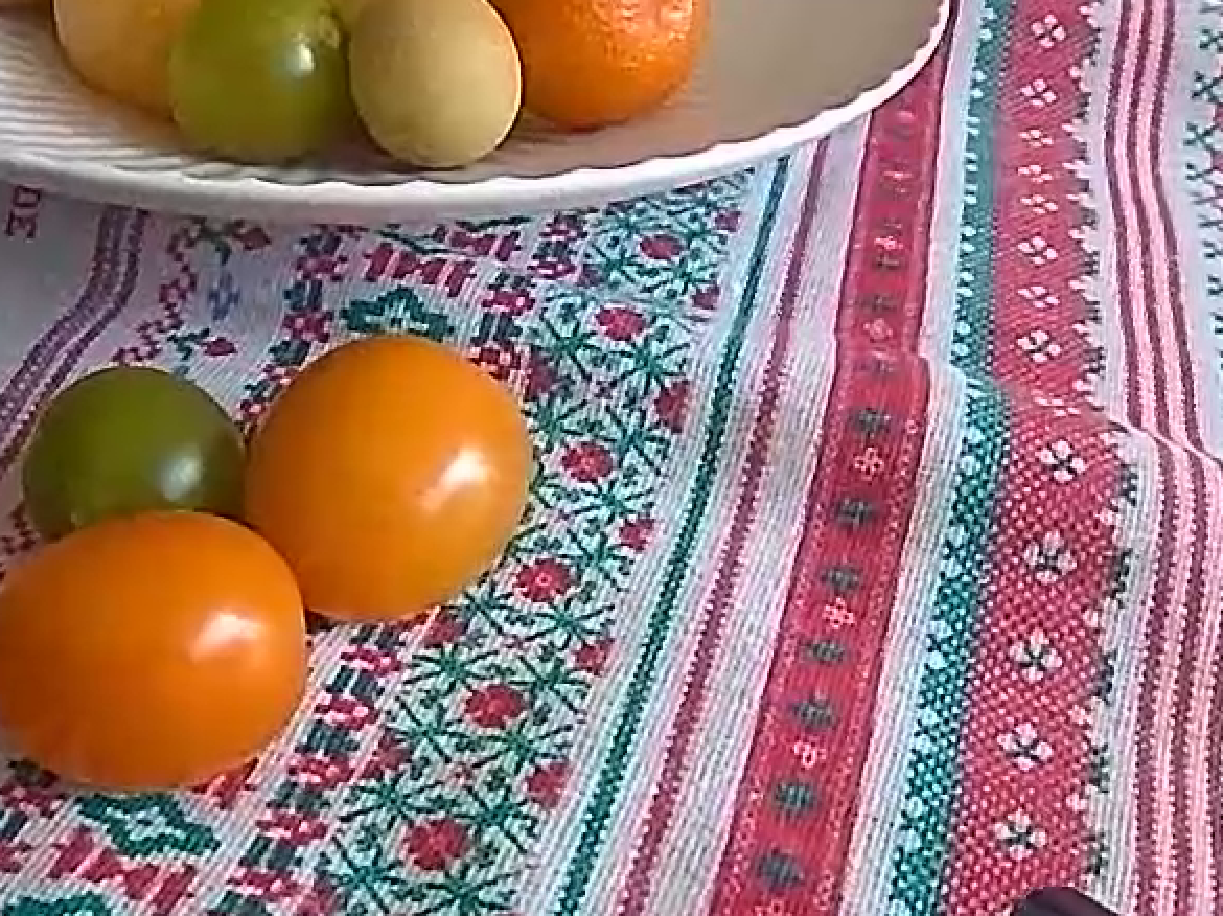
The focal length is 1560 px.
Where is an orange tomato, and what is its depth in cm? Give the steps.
Position in the image: (385, 475)
Edges: (311, 363), (469, 582)
Size in the image = √((469 - 311)² + (582 - 363)²) = 270 px
Actual size ≈ 3.2 cm
Distance = focal length × actual size / size in the image = 1560 × 3.2 / 270 = 18.5 cm
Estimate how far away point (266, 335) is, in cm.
22.5
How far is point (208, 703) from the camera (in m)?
0.16
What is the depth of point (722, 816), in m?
0.17
